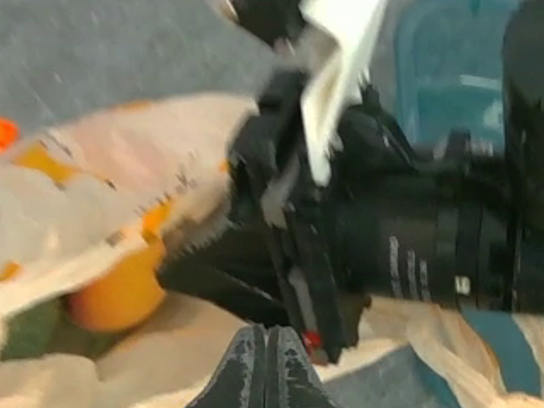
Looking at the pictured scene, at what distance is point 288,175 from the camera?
0.763 ft

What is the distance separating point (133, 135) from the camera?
421mm

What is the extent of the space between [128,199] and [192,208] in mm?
77

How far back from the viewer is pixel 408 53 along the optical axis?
0.556m

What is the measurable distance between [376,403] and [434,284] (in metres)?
0.289

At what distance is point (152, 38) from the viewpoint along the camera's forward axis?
24.15 inches

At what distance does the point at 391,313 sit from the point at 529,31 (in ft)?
0.430

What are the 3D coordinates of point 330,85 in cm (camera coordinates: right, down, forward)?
(1.7, -3.4, 21.5)

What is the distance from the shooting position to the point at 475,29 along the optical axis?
2.046 ft

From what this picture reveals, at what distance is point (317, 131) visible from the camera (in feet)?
0.739

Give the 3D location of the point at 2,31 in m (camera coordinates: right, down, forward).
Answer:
(-0.210, -0.134, 0.584)

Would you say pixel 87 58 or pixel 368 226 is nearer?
pixel 368 226

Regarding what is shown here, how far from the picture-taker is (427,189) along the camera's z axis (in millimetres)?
239

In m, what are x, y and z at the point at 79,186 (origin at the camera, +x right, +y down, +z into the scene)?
(-0.093, -0.008, 0.358)

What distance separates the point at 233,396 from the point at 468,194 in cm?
15.0

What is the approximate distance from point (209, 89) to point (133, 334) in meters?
0.236

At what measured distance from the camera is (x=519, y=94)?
6.56 inches

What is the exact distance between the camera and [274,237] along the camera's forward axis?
0.828ft

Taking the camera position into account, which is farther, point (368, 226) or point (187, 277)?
point (187, 277)

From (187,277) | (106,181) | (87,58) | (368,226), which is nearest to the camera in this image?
(368,226)

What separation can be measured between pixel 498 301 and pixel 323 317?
6.0 centimetres

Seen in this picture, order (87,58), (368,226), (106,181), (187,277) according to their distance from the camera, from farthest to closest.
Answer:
1. (87,58)
2. (106,181)
3. (187,277)
4. (368,226)
